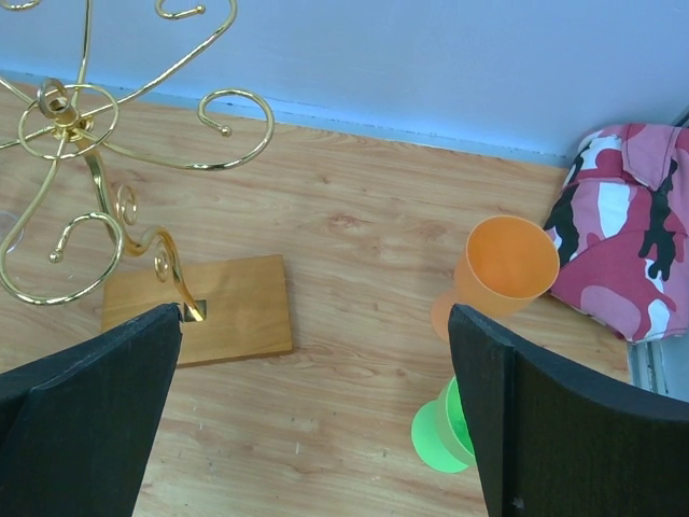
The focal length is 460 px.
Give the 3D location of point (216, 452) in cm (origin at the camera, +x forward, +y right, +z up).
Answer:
(47.6, -13.3, -20.2)

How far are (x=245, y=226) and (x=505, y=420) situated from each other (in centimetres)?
52.7

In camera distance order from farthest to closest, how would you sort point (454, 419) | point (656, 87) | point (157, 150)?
1. point (157, 150)
2. point (656, 87)
3. point (454, 419)

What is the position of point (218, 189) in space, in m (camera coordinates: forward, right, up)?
(0.623, -0.172, 0.094)

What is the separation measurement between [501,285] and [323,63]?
375mm

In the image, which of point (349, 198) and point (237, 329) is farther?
point (349, 198)

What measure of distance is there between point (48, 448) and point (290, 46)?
609 millimetres

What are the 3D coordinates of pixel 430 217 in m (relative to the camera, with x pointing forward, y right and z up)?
(0.619, 0.113, 0.055)

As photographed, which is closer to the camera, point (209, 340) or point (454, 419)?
point (454, 419)

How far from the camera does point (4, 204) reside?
0.60m

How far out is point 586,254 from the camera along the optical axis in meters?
0.55

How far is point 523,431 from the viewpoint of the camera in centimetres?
9.4

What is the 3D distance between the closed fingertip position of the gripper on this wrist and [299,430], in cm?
38.0

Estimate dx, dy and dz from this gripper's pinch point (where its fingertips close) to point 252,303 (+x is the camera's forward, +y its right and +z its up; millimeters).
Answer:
(382, -96, -33)

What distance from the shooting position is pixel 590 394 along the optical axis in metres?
0.08

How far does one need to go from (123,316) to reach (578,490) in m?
0.53

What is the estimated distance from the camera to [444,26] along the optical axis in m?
0.54

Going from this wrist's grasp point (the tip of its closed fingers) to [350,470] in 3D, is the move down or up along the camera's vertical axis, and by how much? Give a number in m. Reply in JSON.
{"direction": "down", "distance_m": 0.199}

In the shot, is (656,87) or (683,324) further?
(656,87)

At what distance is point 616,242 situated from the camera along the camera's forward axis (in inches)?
21.46

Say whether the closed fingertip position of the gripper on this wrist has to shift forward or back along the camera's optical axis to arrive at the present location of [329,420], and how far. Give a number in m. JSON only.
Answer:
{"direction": "forward", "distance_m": 0.348}

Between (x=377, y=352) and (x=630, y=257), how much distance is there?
12.23 inches

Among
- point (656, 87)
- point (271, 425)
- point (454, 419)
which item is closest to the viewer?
point (454, 419)

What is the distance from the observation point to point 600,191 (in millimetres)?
573

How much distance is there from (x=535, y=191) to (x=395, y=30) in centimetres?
28.7

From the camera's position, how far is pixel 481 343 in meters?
0.12

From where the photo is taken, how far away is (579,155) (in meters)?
0.62
